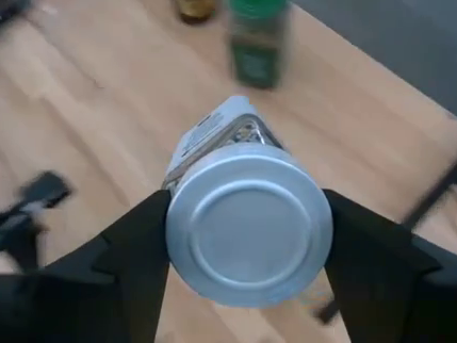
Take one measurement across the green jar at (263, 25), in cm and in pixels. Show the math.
Physical size ≈ 3.9 cm
Opposite edges: (229, 25), (284, 25)
Size in the image = 284 - 229 = 55 px
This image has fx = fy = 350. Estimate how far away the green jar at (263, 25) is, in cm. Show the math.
Distance from the camera = focal length × physical size / size in the image = 350 × 3.9 / 55 = 24.8 cm
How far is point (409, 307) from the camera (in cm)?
6.3
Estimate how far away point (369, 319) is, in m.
0.076
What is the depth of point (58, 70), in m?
0.551
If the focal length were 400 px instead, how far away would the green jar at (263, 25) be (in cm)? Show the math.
Distance from the camera = focal length × physical size / size in the image = 400 × 3.9 / 55 = 28.4 cm
